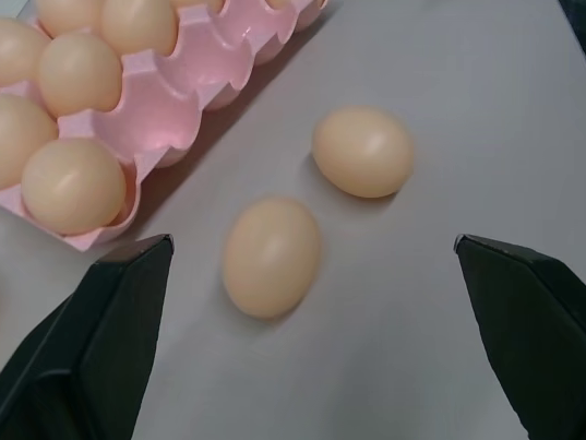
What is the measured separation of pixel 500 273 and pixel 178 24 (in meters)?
0.209

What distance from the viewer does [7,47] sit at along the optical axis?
0.674 ft

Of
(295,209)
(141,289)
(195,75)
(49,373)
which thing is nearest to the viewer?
(49,373)

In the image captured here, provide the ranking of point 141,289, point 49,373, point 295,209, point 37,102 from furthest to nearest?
point 37,102 → point 295,209 → point 141,289 → point 49,373

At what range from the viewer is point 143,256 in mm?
83

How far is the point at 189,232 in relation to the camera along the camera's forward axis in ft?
0.633

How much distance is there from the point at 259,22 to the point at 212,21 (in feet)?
0.118

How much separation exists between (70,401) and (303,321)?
0.115 metres

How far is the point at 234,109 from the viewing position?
0.777 feet

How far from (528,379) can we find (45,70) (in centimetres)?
21.7

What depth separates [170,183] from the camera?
20.9 cm

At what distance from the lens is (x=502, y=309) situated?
0.278 feet

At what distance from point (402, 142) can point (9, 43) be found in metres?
0.196

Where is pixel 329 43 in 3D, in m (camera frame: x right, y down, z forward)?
(0.022, -0.108, 0.265)

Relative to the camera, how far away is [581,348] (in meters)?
0.064

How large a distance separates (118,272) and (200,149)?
0.157 metres

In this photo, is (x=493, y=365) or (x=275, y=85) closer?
(x=493, y=365)

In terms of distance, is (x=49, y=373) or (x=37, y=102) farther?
(x=37, y=102)

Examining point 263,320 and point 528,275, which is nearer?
point 528,275

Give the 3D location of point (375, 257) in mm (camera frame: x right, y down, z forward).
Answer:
(34, 16, 181)

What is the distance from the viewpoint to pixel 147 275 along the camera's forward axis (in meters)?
0.084

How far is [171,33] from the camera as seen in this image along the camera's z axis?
22.3cm

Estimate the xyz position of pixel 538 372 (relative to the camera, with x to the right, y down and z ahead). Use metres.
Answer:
(0.041, 0.026, 0.072)
